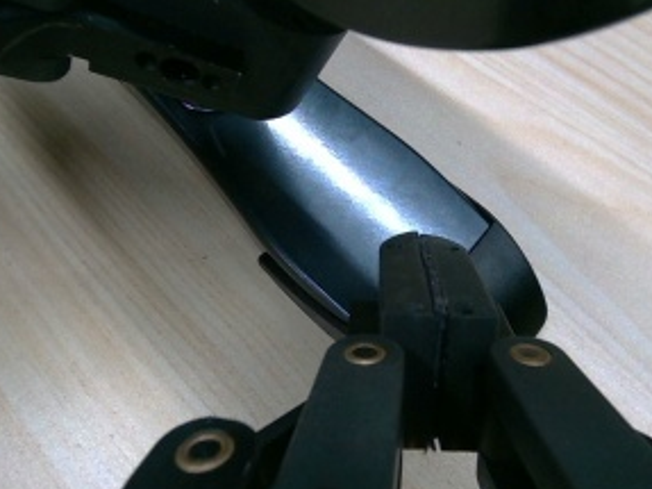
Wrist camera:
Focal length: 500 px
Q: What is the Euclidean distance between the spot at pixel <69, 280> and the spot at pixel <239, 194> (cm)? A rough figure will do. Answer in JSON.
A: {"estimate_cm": 5}
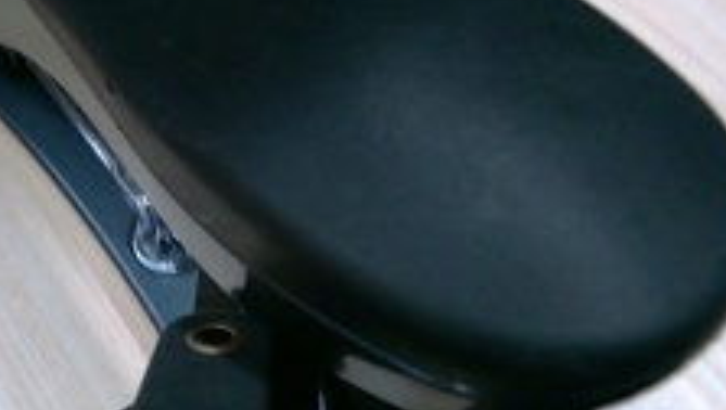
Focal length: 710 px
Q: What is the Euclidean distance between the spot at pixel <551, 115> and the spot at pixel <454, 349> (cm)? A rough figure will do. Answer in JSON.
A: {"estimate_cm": 3}
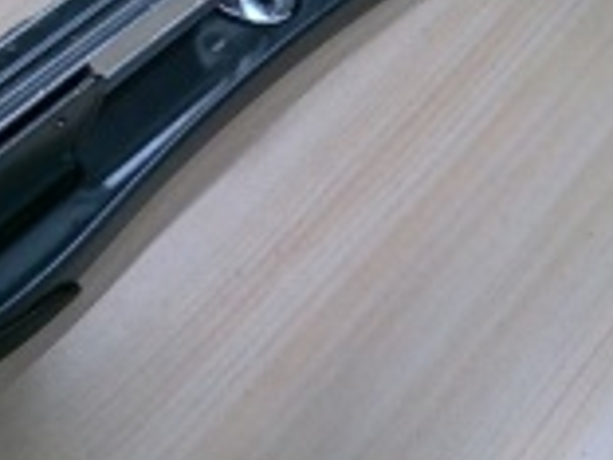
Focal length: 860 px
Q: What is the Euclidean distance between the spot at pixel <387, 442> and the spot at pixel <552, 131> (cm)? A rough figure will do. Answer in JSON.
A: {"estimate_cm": 10}
